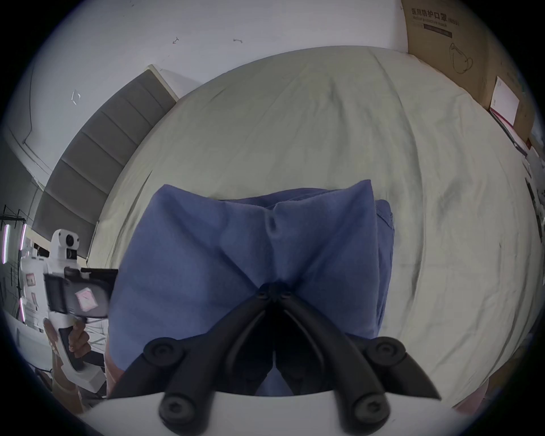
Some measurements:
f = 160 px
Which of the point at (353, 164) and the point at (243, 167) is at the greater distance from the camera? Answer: The point at (243, 167).
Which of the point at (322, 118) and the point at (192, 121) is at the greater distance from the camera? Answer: The point at (192, 121).
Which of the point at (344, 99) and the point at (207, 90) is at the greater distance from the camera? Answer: The point at (207, 90).
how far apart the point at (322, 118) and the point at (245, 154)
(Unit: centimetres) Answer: About 11.7 cm.
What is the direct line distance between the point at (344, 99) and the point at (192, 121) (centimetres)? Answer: About 38.2 cm.
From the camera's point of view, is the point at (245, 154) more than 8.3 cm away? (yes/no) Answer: Yes.
